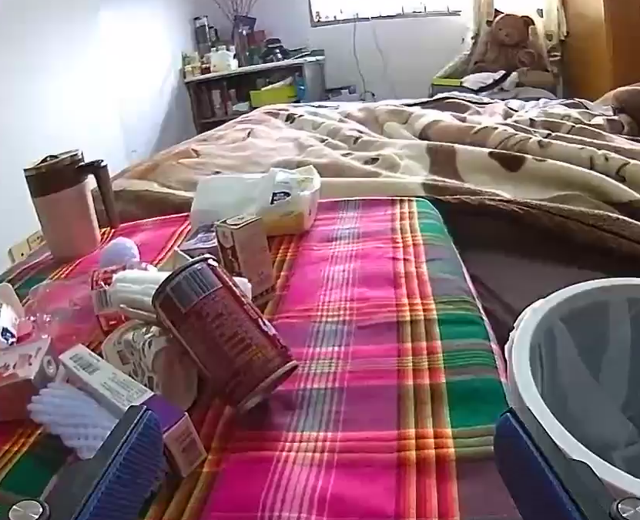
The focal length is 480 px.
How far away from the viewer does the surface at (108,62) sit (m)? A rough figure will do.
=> ~1.84 m
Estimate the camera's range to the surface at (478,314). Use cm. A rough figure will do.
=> ~34 cm
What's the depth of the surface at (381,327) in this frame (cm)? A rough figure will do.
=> ~34 cm
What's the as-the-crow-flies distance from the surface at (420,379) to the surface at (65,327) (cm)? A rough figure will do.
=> ~32 cm
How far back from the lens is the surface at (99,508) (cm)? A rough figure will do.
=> ~7 cm
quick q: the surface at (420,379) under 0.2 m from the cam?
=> no
